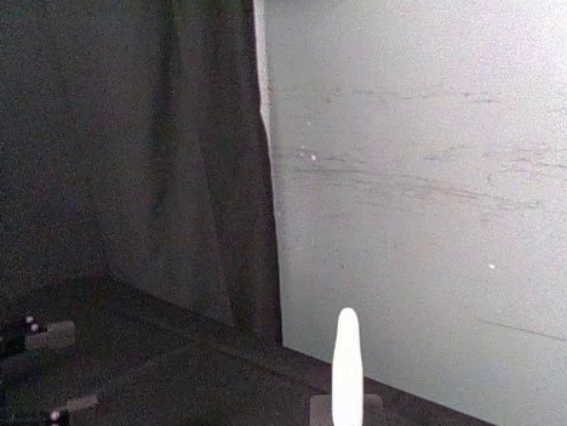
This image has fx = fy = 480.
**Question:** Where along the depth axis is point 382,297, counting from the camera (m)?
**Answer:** Roughly 0.813 metres.

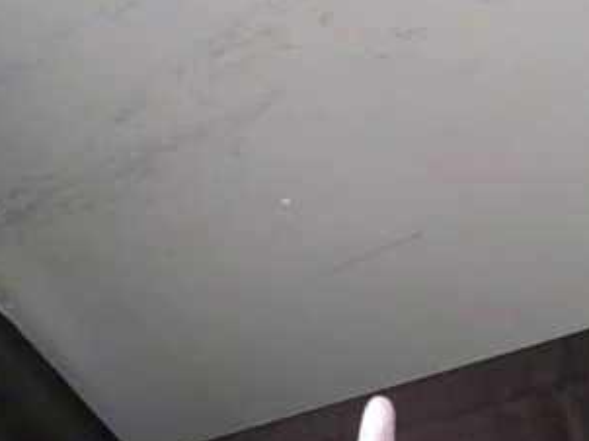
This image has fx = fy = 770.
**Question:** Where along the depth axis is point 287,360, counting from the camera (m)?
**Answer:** Roughly 0.887 metres.

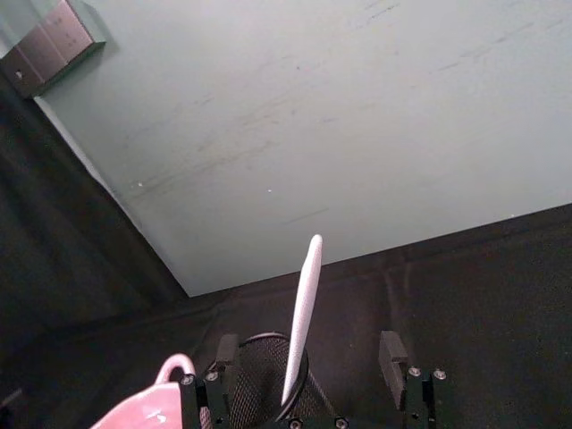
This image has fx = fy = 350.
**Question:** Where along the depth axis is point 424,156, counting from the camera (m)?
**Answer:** Roughly 0.693 metres.

